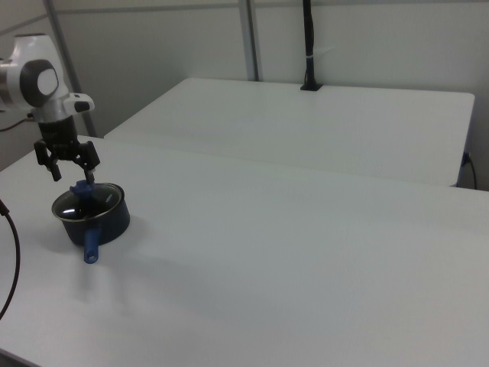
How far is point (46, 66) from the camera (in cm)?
92.6
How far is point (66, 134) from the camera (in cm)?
104.2
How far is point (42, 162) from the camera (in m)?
1.113
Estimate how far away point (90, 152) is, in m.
1.073
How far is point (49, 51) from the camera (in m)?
0.957
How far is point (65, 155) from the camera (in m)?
1.072
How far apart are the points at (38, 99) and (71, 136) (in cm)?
15.8
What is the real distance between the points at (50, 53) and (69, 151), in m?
0.224
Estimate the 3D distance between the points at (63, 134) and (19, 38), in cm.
21.4
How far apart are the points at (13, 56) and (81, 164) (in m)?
0.278
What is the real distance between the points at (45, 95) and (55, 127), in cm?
12.3
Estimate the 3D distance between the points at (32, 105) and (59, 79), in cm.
11.5
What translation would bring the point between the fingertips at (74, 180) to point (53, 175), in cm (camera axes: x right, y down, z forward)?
-4.8, -1.3, -0.5
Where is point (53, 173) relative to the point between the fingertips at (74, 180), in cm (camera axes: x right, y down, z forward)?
-4.9, -1.8, -0.9
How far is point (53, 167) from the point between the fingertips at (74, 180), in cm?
5.9
